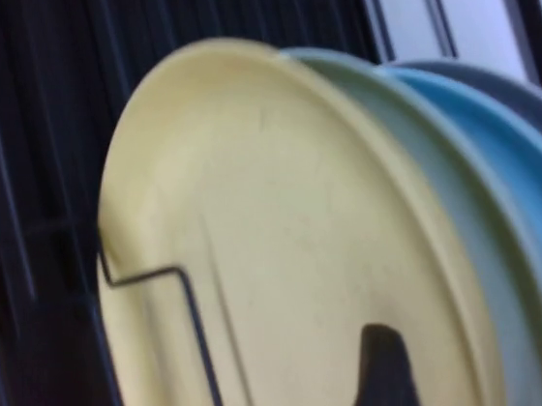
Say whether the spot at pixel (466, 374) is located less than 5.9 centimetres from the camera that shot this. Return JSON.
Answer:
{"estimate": false}
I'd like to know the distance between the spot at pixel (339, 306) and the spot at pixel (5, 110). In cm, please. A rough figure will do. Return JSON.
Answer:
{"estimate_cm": 18}
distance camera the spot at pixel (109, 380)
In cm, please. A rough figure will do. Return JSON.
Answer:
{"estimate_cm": 26}
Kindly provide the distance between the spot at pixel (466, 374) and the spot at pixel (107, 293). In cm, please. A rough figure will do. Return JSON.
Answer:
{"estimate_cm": 16}
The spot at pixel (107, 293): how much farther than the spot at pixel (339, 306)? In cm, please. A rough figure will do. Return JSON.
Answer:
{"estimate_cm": 8}
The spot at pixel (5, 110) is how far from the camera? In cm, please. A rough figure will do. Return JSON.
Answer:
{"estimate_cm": 26}
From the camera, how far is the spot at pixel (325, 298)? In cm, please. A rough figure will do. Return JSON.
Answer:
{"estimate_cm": 18}
